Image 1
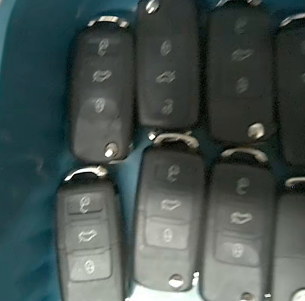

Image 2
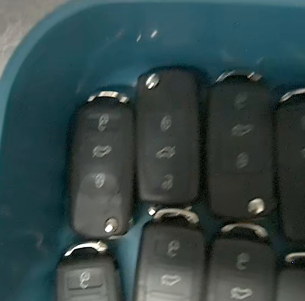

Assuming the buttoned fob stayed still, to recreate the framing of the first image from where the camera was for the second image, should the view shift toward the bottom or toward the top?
Toward the bottom
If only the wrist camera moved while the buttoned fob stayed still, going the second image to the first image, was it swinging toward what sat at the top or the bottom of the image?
The bottom
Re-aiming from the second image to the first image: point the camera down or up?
Down
